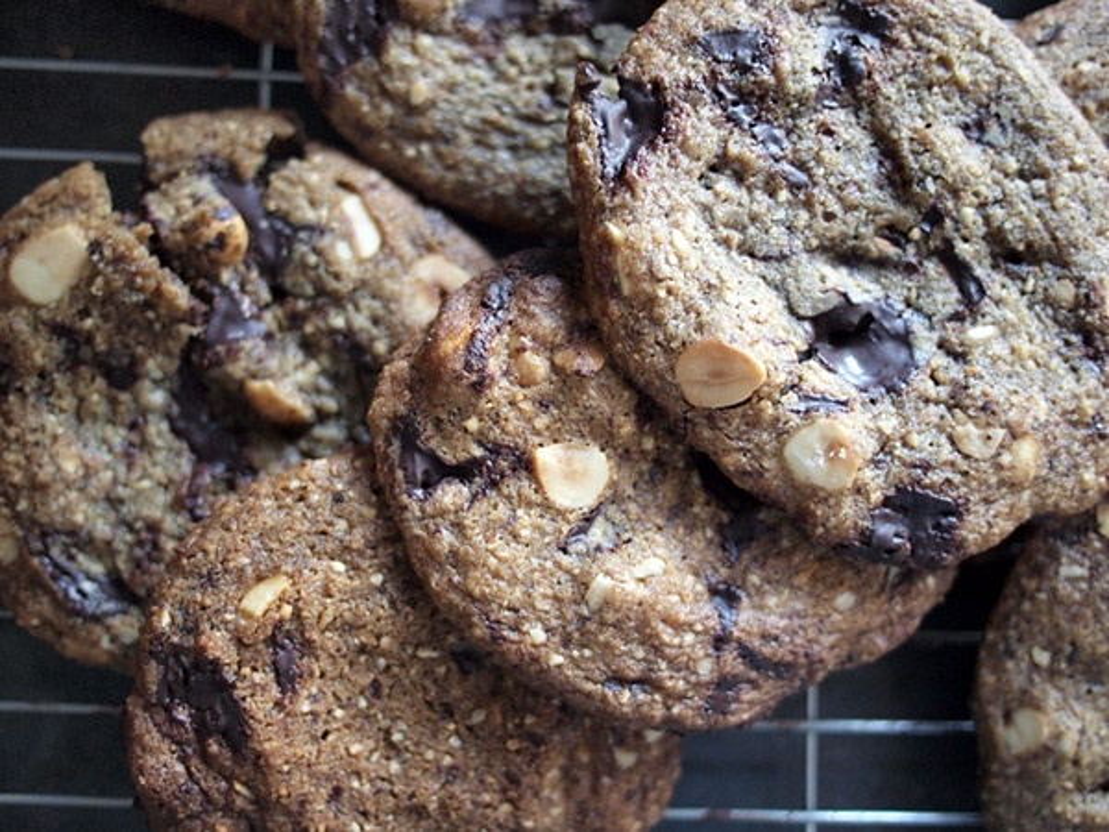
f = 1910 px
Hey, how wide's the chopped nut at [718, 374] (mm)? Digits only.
13

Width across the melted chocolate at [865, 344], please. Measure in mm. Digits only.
17

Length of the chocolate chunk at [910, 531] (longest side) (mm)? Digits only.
18

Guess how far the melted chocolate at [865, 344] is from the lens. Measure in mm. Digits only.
277

